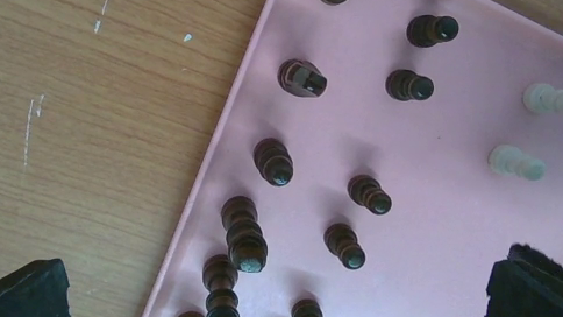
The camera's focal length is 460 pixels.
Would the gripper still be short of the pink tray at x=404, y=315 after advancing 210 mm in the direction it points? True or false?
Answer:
False.
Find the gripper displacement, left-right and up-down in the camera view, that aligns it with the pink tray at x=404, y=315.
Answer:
Right 69 mm and down 125 mm.
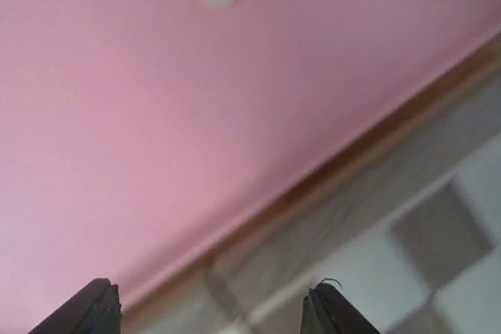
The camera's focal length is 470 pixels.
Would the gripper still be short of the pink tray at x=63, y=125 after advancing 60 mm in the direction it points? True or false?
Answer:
True.
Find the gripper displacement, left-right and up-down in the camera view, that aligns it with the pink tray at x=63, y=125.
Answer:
Left 59 mm and up 1 mm.
